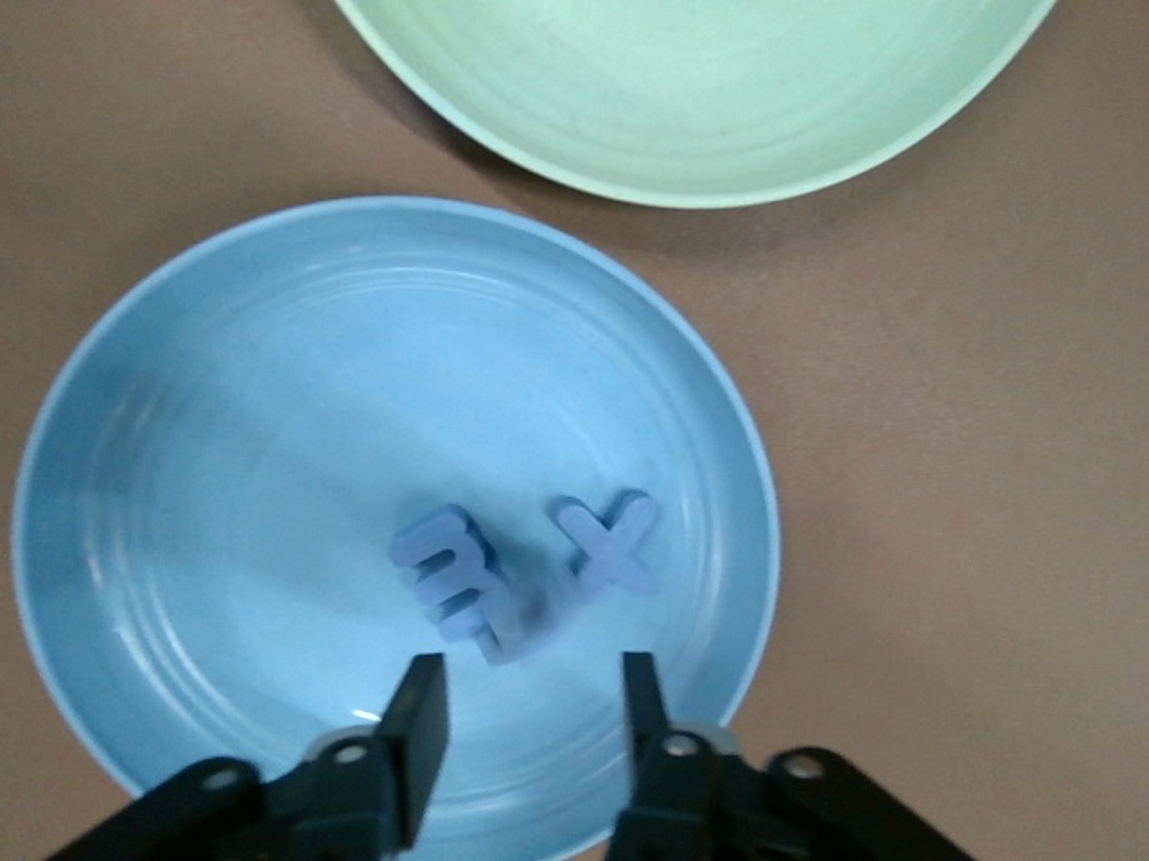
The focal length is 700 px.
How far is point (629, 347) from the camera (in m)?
0.197
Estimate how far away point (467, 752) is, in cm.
23.0
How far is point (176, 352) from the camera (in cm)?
18.5
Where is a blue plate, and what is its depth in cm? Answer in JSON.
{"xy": [218, 413], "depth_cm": 19.7}
